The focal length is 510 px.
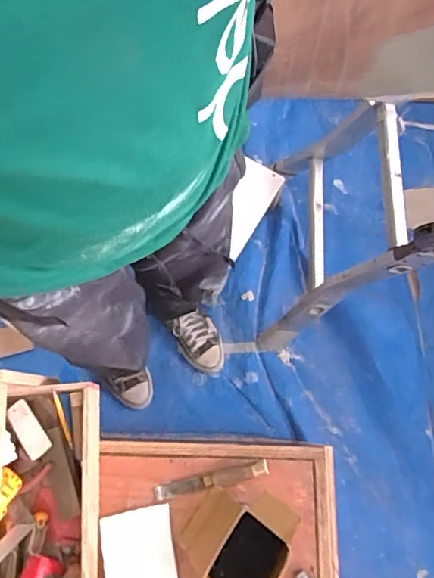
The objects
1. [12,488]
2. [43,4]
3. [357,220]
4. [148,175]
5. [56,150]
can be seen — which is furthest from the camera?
[357,220]

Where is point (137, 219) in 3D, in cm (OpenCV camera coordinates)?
(-5.8, -5.2, 36.9)

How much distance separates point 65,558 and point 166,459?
224 mm

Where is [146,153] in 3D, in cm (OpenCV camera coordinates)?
(-4.5, -8.7, 31.4)

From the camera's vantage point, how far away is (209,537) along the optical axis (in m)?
0.881

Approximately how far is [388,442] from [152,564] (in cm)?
65.2

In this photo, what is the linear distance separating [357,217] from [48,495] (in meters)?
1.031

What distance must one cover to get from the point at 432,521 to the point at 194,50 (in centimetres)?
125.5

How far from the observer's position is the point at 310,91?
1.545 m

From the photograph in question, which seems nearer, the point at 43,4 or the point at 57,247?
the point at 43,4

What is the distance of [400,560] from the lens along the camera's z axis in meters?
1.223

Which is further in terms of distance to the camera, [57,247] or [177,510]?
[177,510]

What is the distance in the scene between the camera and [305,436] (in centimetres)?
128.3

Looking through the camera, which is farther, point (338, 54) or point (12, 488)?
point (338, 54)

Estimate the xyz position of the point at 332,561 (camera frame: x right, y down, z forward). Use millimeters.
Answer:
(201, 469, 949)

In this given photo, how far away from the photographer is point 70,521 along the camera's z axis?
0.932 m

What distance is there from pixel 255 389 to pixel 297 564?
0.447m

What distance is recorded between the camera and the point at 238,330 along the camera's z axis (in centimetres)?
136.8

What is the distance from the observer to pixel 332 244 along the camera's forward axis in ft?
4.593

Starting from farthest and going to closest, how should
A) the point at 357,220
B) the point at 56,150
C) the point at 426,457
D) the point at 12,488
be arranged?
the point at 357,220 > the point at 426,457 > the point at 12,488 > the point at 56,150

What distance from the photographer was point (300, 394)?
1.332 metres

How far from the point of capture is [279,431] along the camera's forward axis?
1.293m

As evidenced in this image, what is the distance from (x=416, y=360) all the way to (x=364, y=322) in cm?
15.4
